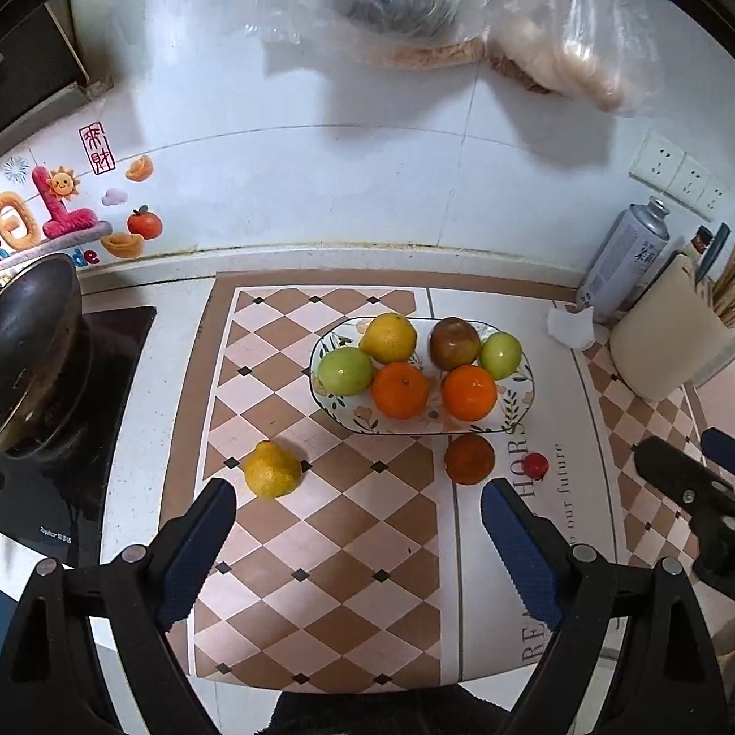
required jaw opening for the loose yellow citrus seen at (272,470): 57 mm
3D distance between the small red fruit seen at (536,465) and the floral oval plate seen at (515,405): 81 mm
the loose yellow citrus seen at (272,470) depth: 319 mm
the floral oval plate seen at (515,405) distance from lens: 399 mm
